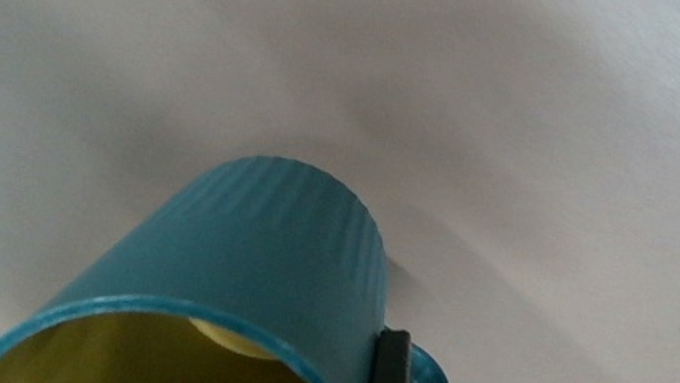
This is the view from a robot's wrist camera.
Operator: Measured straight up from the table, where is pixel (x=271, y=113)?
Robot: 0.0 inches
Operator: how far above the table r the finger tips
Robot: 3.2 inches
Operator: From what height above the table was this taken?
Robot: 8.7 inches
